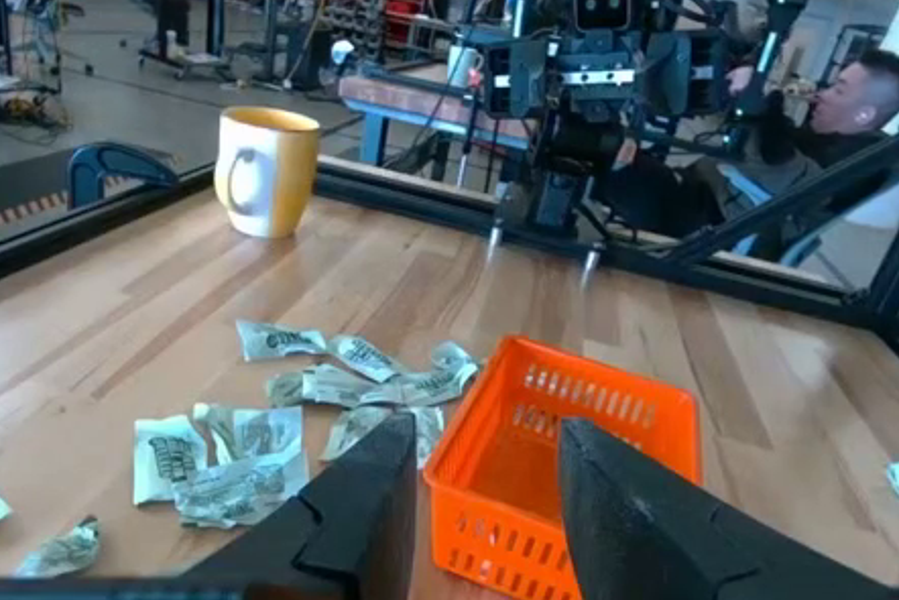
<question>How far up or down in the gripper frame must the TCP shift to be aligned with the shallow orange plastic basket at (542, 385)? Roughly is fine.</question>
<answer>Shift 11 centimetres down.</answer>
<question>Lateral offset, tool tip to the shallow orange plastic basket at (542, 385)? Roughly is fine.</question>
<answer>Looks like 5 centimetres right.</answer>
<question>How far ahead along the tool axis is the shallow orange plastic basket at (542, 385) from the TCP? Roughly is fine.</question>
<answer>Approximately 26 centimetres.</answer>
